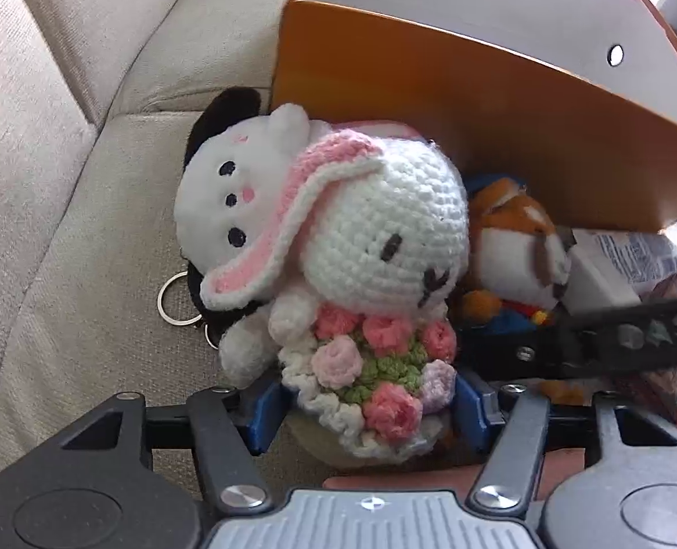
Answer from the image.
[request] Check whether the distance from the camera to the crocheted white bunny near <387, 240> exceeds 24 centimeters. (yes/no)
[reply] no
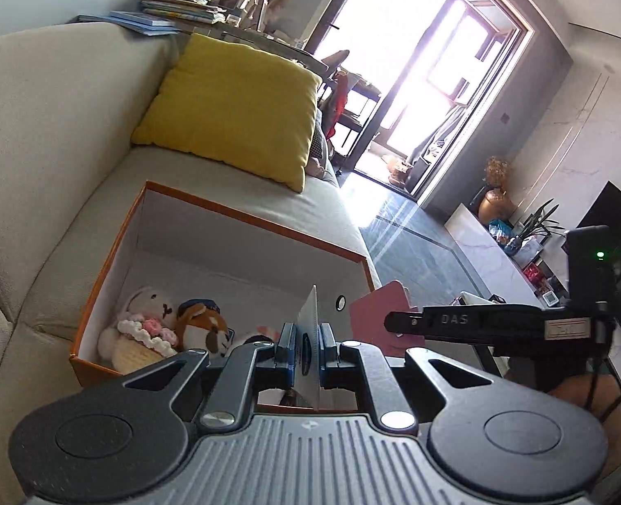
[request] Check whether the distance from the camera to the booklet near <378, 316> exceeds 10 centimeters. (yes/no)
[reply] yes
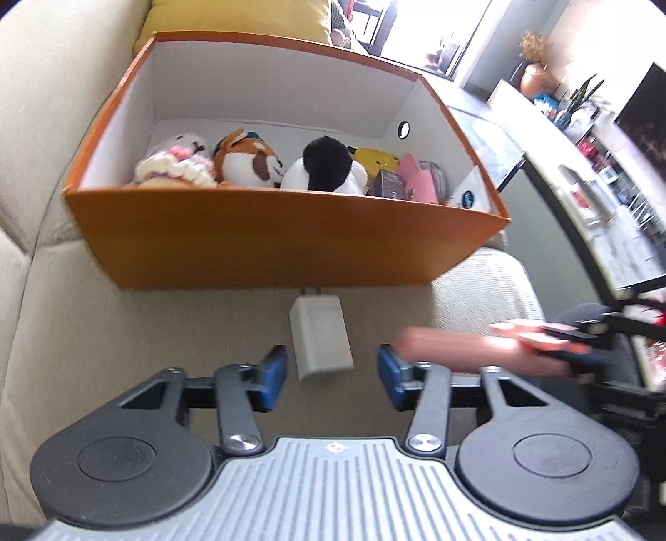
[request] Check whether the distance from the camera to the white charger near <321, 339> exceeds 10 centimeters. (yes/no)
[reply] yes
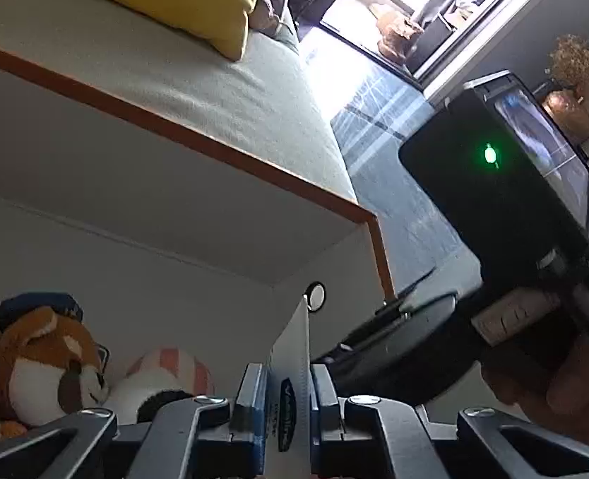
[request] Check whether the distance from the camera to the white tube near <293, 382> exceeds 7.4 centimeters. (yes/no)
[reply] yes
